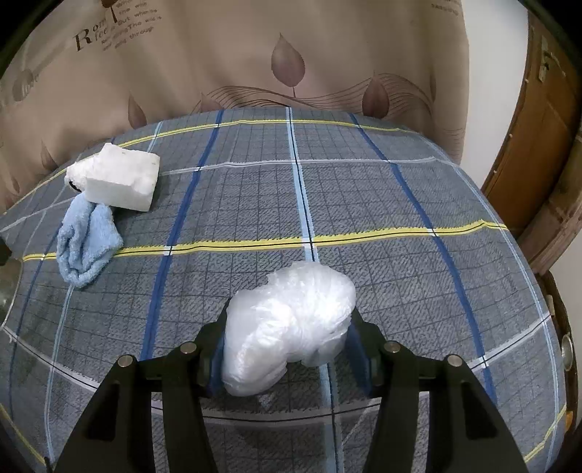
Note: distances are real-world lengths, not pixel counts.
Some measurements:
Euclidean the spot at x=276, y=79–the spot at x=442, y=323	372 millimetres
true distance the spot at x=207, y=226 to the spot at x=222, y=348	108 millimetres
camera depth of the spot at x=276, y=79	280 millimetres
the spot at x=455, y=148 / the spot at x=137, y=326 distance	451 millimetres
camera-to-spot at x=455, y=148 distance	266 millimetres
